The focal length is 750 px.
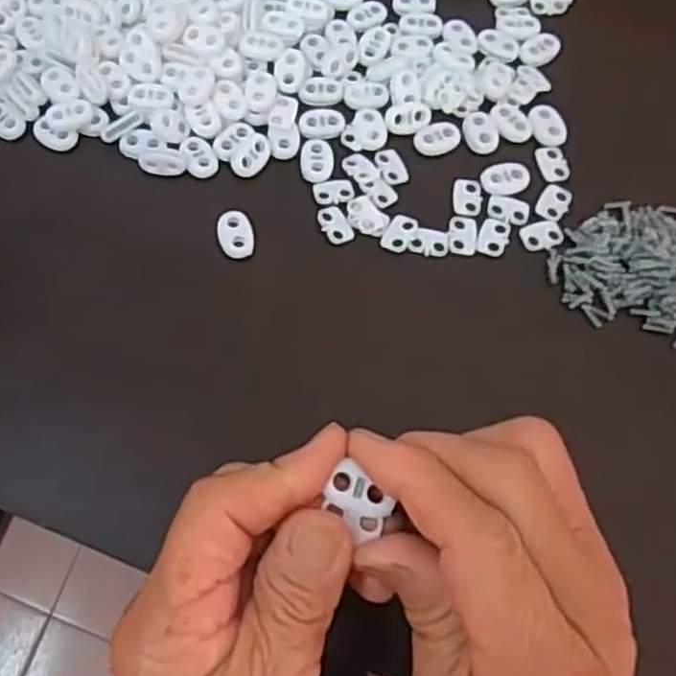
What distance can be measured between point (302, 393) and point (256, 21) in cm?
18.7

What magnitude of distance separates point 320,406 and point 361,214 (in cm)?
8.8

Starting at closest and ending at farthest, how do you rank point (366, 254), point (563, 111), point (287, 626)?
point (287, 626), point (366, 254), point (563, 111)

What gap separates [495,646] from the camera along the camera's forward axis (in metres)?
0.200

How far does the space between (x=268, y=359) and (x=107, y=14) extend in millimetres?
191

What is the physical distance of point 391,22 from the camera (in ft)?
1.253

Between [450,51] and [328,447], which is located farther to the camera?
[450,51]

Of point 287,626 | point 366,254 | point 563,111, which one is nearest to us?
point 287,626

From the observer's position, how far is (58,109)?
332 millimetres

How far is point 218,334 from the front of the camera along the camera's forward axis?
33.4cm

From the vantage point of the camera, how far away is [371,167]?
0.353m

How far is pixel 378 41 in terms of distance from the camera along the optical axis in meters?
0.376

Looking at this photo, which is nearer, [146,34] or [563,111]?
[146,34]

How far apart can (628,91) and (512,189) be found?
0.089m

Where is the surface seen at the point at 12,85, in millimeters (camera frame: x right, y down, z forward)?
(-157, -122, 335)

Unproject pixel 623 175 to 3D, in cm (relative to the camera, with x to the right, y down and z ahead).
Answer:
(13.7, -8.0, 37.6)

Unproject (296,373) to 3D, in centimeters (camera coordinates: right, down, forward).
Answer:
(-1.9, 1.5, 33.6)

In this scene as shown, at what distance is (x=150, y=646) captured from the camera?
20.6 cm

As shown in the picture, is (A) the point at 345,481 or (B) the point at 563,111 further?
(B) the point at 563,111

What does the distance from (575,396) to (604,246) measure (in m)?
0.068

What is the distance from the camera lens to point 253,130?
0.350 metres

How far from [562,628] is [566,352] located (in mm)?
163

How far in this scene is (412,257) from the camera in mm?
344
